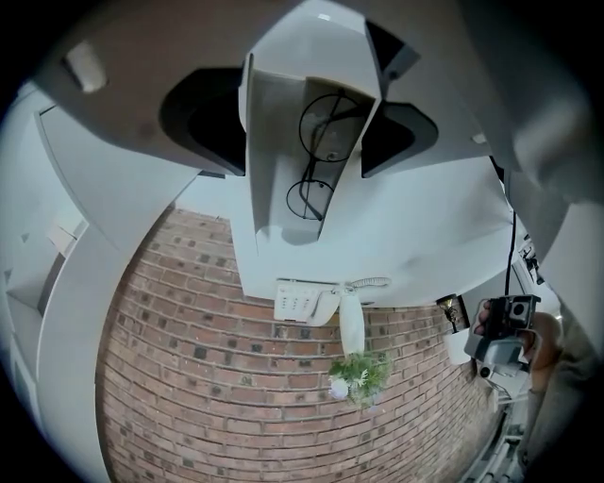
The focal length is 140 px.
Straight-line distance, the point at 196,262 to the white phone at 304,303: 488 mm.
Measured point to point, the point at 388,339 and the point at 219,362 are 708 mm apart.
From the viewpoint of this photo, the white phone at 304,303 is 369 mm away.
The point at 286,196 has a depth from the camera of 159 mm.
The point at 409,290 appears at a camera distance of 430 mm.
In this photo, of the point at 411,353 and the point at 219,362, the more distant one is the point at 411,353.
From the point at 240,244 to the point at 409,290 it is 553 mm.
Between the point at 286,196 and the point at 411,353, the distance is 913 mm.
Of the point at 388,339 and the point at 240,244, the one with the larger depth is the point at 388,339.
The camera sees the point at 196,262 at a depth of 524 mm.
